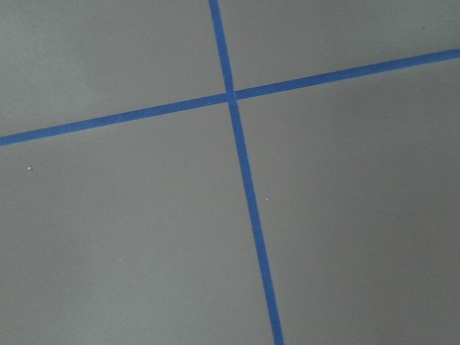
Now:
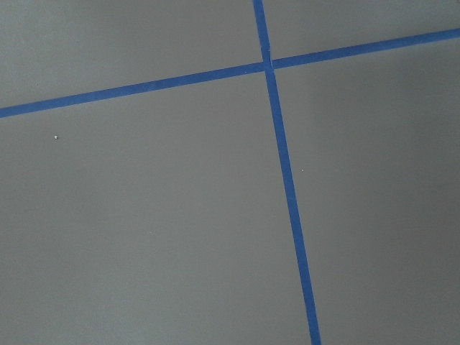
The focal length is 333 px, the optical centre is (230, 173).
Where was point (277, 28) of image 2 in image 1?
[240, 59]
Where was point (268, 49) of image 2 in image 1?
[231, 81]
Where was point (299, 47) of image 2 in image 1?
[262, 77]
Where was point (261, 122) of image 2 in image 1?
[226, 152]
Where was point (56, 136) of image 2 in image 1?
[29, 168]
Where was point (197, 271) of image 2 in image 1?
[164, 299]
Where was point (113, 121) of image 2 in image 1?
[82, 153]
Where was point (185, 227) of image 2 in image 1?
[153, 256]
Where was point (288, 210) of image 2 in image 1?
[253, 240]
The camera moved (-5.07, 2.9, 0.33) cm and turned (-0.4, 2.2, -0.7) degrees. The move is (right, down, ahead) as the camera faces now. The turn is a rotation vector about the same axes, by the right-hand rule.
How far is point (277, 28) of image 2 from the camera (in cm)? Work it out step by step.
In image 1: (240, 59)
Lens distortion: small
Without the rotation = (240, 59) rotated by (0.4, -2.2, 0.7) degrees = (229, 57)
Disparity in x = 229 - 277 = -48 px
Pixels from centre = 229 - 230 = -1 px
Depth = (focal length * move right - pixels from centre * move ahead) / disparity = (333 * (-5.07) - (-1) * 0.33) / (-48) = (-1688.31 - (-0.33)) / (-48) = -1687.98 / (-48) = 35.2 cm
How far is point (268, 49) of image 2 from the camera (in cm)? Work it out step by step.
In image 1: (231, 81)
Lens distortion: small
Without the rotation = (231, 81) rotated by (0.4, -2.2, 0.7) degrees = (219, 78)
Disparity in x = 219 - 268 = -49 px
Pixels from centre = 219 - 230 = -11 px
Depth = (focal length * move right - pixels from centre * move ahead) / disparity = (333 * (-5.07) - (-11) * 0.33) / (-49) = (-1688.31 - (-3.63)) / (-49) = -1684.68 / (-49) = 34.4 cm
